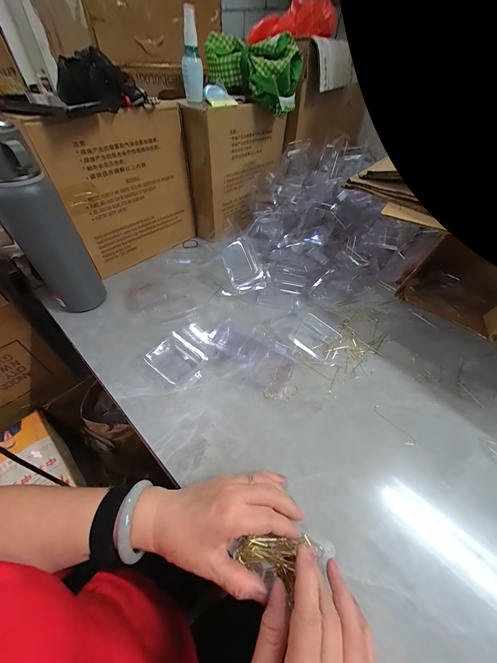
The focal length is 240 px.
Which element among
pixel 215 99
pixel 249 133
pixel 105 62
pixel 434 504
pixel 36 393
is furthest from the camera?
pixel 36 393

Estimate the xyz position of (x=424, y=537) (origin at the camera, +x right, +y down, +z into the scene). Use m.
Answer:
(0.189, 0.221, 0.258)

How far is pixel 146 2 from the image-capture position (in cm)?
47.4

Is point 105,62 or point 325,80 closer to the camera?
point 105,62

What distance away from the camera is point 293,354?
41.9 centimetres

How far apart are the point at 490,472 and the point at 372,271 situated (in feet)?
1.343

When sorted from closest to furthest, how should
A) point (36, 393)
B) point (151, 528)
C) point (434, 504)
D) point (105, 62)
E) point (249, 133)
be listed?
point (151, 528)
point (434, 504)
point (105, 62)
point (249, 133)
point (36, 393)

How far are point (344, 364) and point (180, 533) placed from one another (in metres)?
0.323

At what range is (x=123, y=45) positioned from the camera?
0.521m

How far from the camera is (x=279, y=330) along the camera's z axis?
1.507ft

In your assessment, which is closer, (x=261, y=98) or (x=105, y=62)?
(x=105, y=62)

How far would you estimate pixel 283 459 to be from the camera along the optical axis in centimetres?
30.8

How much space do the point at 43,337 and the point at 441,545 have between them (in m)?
0.840

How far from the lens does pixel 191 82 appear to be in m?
0.471

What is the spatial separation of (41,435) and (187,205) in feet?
2.171

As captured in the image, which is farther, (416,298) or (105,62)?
(416,298)

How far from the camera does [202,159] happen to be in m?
0.526

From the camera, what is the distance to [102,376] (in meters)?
0.379

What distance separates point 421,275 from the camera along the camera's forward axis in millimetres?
553

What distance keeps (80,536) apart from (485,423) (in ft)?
1.729

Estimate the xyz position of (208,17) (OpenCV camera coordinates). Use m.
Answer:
(-0.093, -0.737, 0.567)

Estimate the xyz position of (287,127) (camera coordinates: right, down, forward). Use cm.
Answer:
(10.2, -53.1, 62.7)

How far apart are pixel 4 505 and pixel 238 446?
0.241m
